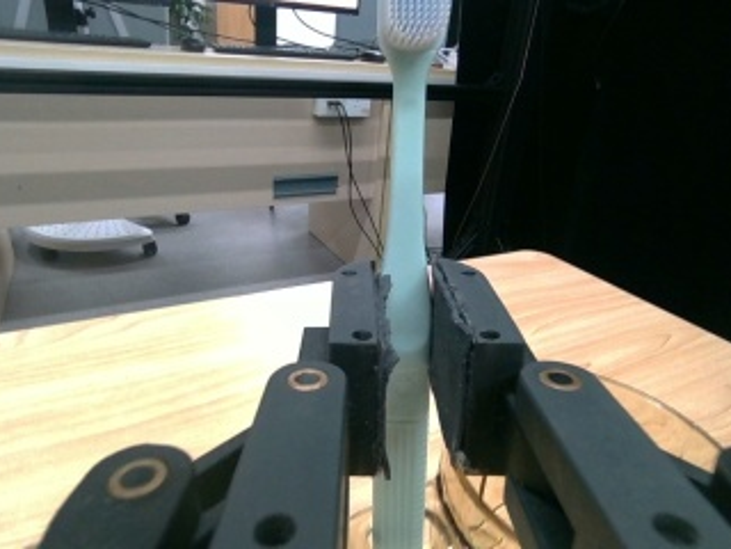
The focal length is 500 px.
Straight-line distance, point [247, 115] to the upright toothbrush @ [403, 195]: 140 cm.
The distance from the camera to the upright toothbrush @ [403, 195] is 9 cm.
The estimated distance from point [126, 145] to point [170, 346] is 111 cm.
Between point [74, 168] and point [195, 252], the one that comes first in depth is point [74, 168].
The segment joining point [195, 252] and point [183, 42] has a length of 79 cm.
Measured from the camera, point [170, 346] is 34 cm away.
